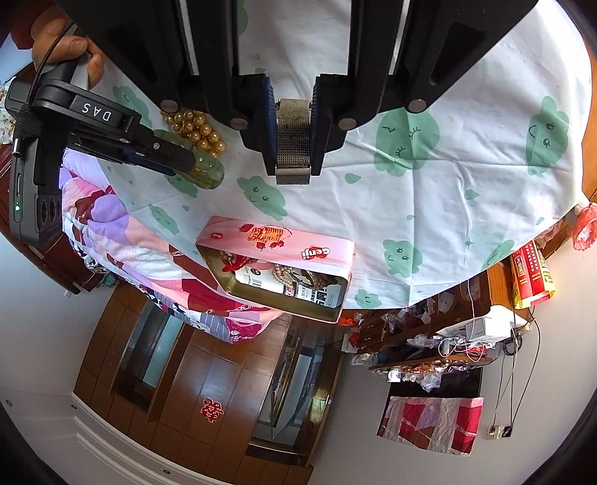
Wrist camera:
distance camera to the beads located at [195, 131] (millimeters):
177
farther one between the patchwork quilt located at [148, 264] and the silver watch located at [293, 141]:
patchwork quilt
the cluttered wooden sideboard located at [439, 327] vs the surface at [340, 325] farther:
surface at [340, 325]
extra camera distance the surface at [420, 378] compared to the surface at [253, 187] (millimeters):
774
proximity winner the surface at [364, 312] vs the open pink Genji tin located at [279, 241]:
open pink Genji tin located at [279, 241]
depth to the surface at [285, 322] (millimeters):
3049
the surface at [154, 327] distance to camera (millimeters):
2817
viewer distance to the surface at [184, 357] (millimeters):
2406
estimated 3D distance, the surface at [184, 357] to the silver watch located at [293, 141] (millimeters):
3247
